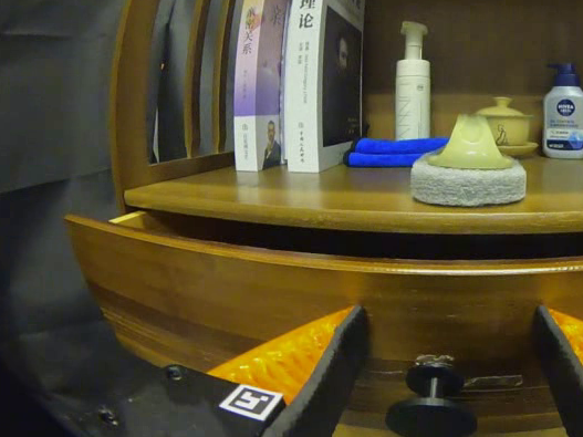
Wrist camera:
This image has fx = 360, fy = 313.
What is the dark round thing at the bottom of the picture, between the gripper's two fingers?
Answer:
A drawer knob
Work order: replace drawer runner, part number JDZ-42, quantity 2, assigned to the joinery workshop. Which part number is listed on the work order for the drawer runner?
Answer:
The part number listed is JDZ-42.
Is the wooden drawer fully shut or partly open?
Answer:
Partly open
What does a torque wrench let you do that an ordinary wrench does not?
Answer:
It lets you tighten a bolt to a chosen torque.
Estimate depth: the wooden cabinet drawer at <209, 290>. Answer in centimetres. Number only.
Answer:
19.3
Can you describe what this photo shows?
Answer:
A gripper reaches toward the front of a wooden piece of furniture with a dark round knob. On the surface above are books, bottles, a blue cloth, a small lidded pot and a scrubbing sponge with a handle. Dark fabric hangs on the left side.
I want the depth gap: how far behind the spot at <256, 374> is the folded blue cloth at <395, 147> (centimetres)? Number only.
Answer:
24.7
